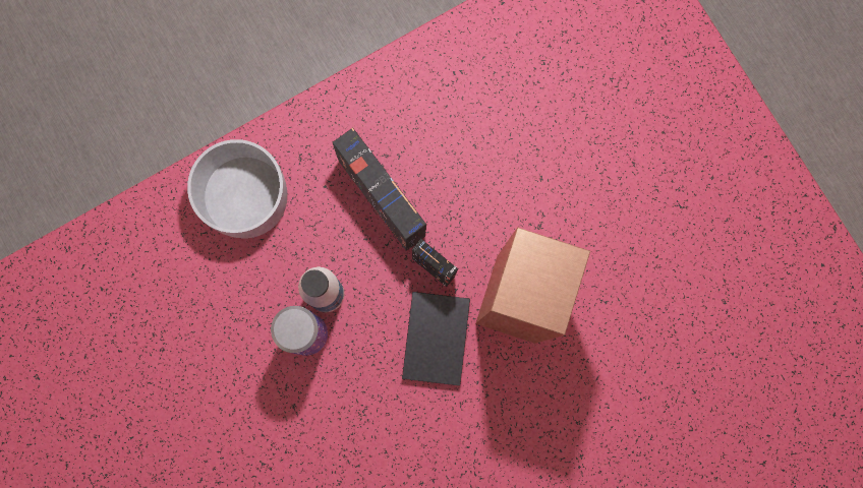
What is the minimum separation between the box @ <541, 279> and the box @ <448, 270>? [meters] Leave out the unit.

0.043

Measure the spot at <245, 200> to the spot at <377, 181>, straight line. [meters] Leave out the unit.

0.198

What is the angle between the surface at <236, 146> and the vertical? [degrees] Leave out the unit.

2

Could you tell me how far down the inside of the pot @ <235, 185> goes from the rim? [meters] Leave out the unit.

0.067

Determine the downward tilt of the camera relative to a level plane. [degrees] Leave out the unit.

82

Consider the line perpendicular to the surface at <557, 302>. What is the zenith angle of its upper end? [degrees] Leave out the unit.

0

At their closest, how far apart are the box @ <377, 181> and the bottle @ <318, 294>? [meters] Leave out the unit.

0.091

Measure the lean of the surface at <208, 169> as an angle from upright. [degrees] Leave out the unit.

4

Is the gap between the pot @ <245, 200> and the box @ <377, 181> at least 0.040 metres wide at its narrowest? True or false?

true

